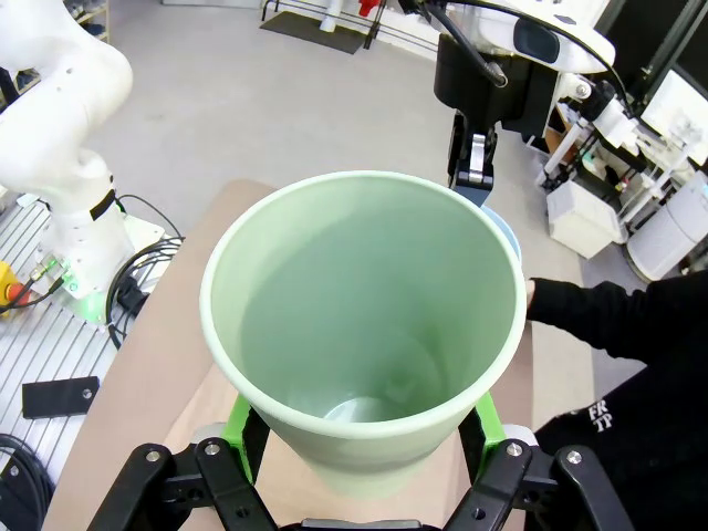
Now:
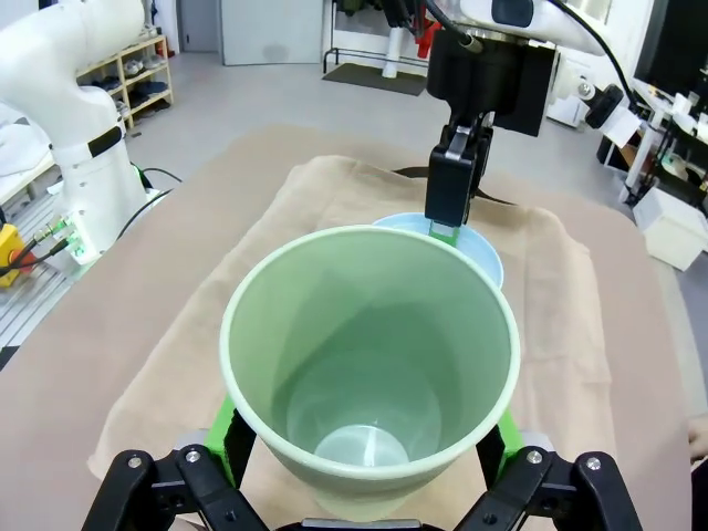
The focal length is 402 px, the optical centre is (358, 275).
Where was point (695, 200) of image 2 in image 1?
[609, 195]
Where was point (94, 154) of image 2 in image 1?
[95, 218]
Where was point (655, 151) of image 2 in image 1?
[579, 145]
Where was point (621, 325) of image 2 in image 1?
[498, 383]
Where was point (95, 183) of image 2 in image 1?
[93, 238]
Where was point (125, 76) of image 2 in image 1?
hidden
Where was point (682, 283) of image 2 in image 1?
[583, 269]
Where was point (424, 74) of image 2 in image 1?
[363, 31]
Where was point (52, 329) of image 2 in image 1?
[112, 401]
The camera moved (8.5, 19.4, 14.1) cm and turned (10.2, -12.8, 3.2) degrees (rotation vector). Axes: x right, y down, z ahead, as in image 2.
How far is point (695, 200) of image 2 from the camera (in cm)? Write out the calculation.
Same point in image 1: (609, 195)
Lens distortion: too large to triangulate
Estimated depth ≈ 171.1 cm
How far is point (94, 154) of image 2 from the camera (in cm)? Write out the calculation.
Same point in image 1: (95, 218)
Lens distortion: too large to triangulate
Estimated depth ≈ 44.1 cm
